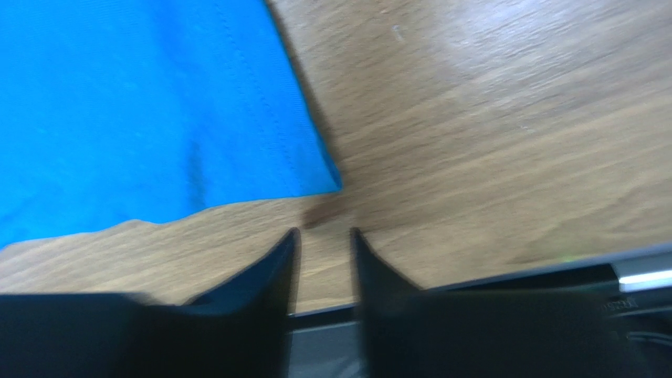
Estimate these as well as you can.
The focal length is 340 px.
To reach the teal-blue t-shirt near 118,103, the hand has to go left.
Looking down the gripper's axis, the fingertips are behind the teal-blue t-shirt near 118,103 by 0.026 meters.
